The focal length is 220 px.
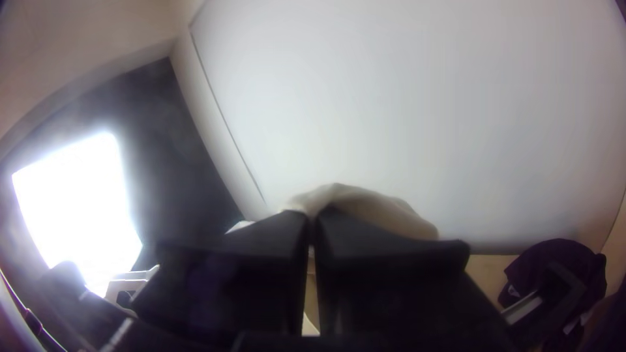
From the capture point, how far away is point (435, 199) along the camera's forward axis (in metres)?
0.638

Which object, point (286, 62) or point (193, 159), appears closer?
point (286, 62)

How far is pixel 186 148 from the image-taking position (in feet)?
5.306

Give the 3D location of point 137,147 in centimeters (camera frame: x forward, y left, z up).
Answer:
(131.4, 133.1, 1.4)

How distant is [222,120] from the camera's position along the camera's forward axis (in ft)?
4.273

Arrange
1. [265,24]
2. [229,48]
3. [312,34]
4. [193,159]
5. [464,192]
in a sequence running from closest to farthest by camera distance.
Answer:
1. [464,192]
2. [312,34]
3. [265,24]
4. [229,48]
5. [193,159]

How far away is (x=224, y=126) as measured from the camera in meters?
1.318

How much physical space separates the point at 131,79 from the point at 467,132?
81.10 inches

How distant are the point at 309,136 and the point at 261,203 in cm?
80.7

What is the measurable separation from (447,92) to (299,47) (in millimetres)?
492

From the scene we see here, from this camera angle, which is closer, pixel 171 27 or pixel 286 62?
pixel 286 62

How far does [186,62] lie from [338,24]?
123.2 cm

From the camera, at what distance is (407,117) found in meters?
0.592

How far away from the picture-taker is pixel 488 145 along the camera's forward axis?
46.1 centimetres

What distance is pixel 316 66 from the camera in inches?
27.86

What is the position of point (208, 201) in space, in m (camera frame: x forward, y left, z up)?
(1.717, 0.891, -0.437)

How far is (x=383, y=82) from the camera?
1.942 feet

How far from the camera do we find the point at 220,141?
147.8cm

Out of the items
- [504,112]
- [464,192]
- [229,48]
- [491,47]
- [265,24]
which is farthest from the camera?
[229,48]

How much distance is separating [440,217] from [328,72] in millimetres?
617

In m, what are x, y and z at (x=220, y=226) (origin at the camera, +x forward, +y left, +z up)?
(1.756, 0.815, -0.673)

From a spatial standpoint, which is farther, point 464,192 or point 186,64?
point 186,64

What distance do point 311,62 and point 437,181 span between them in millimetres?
562
